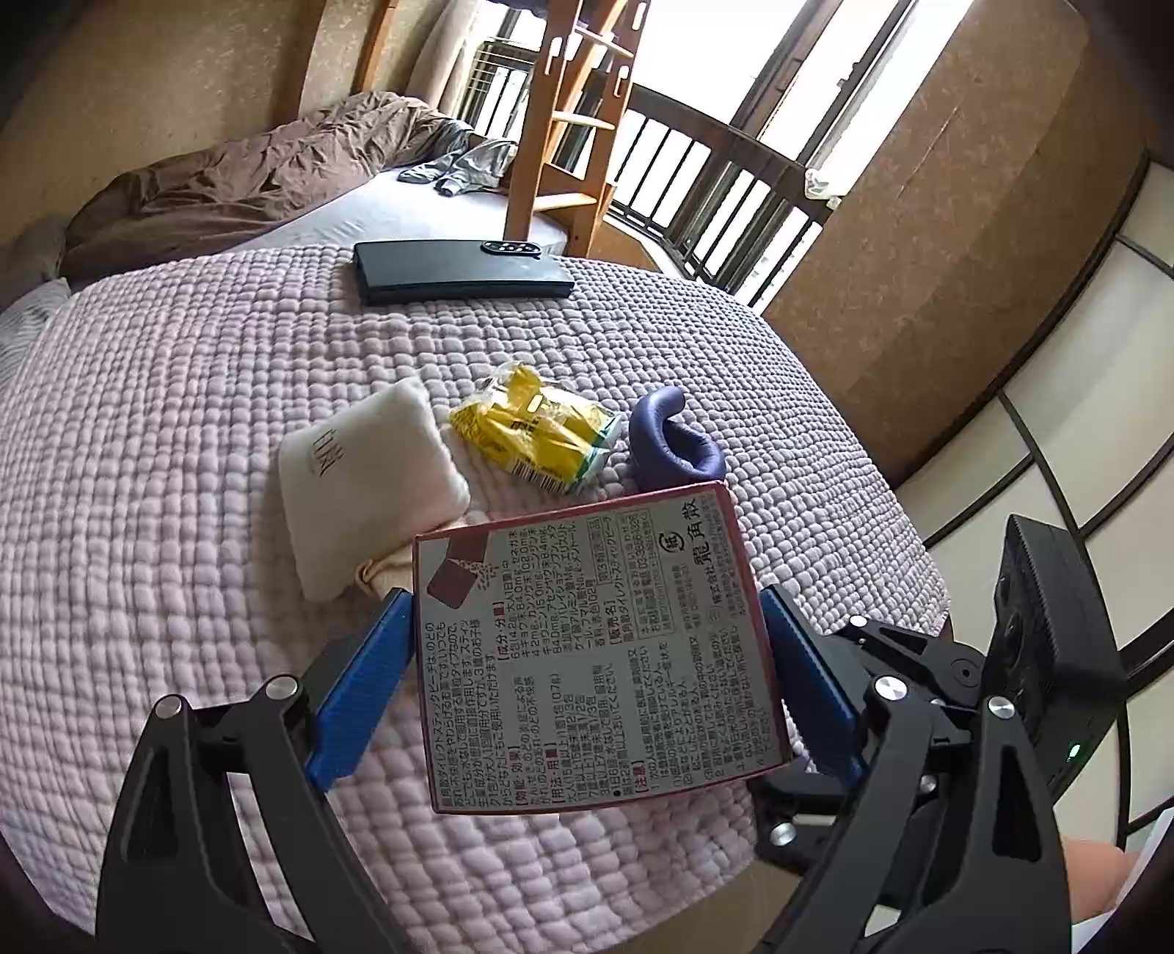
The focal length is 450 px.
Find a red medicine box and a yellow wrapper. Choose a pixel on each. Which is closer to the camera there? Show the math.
Red medicine box: at (595, 646), depth ≈ 10.0 cm
Yellow wrapper: at (533, 430), depth ≈ 21.0 cm
Comparison: 10.0 < 21.0
Answer: red medicine box
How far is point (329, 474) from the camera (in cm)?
14.3
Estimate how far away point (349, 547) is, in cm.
13.7
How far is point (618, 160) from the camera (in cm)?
178.6
